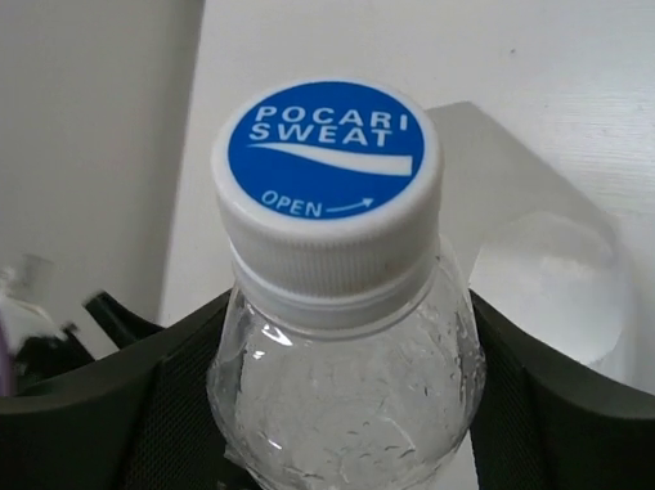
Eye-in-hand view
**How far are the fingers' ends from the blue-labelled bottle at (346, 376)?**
5.1 centimetres

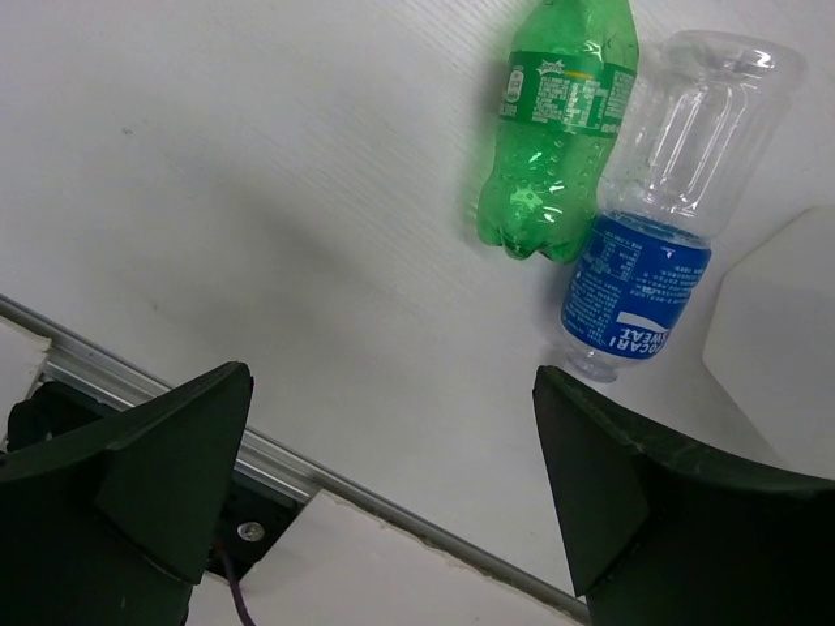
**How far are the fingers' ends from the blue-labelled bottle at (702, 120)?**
26.0 centimetres

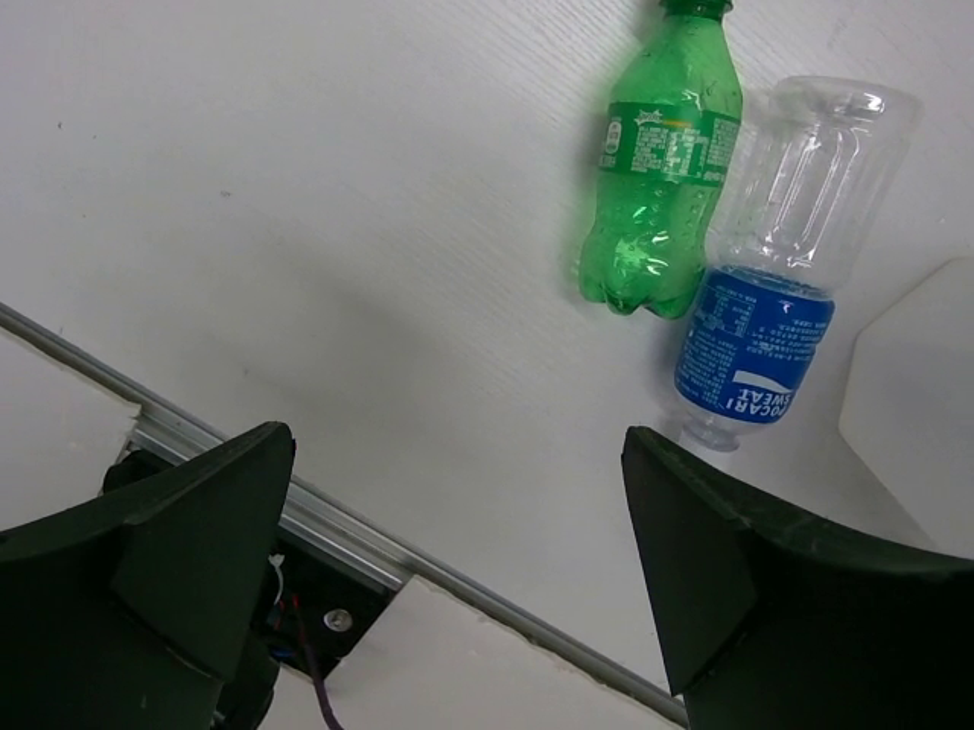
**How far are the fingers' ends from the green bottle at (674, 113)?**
19.6 centimetres

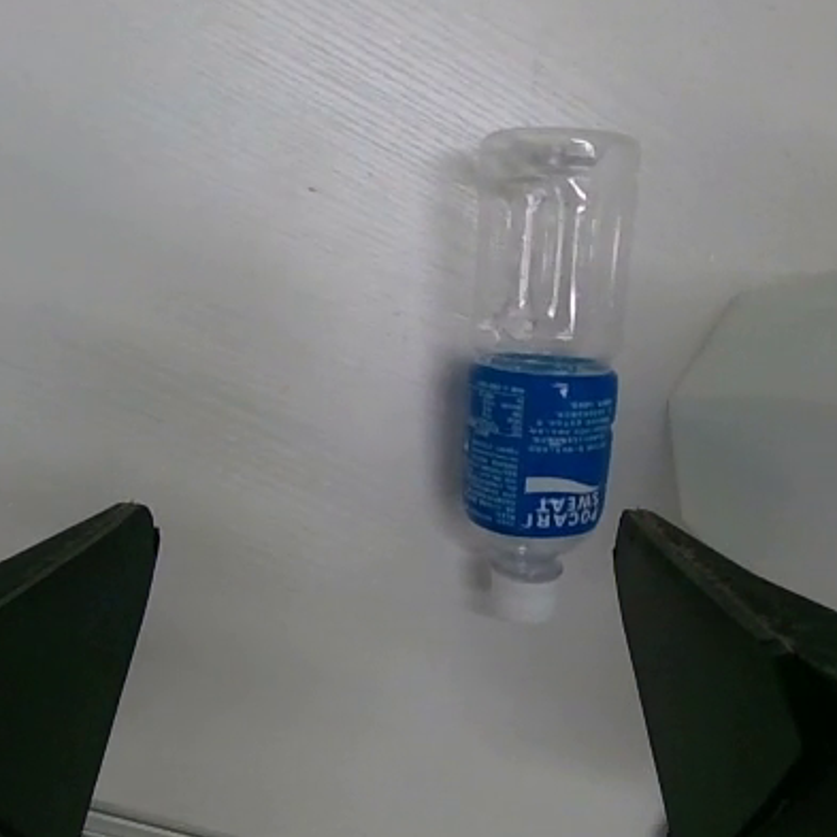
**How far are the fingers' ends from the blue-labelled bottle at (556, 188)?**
27.1 centimetres

